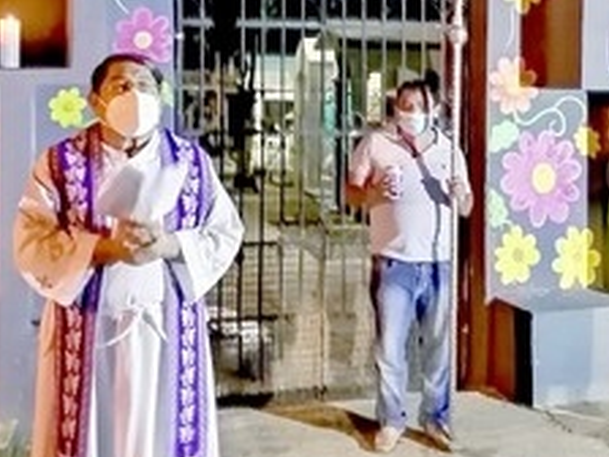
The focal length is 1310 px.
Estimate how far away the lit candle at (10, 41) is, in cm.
710.2
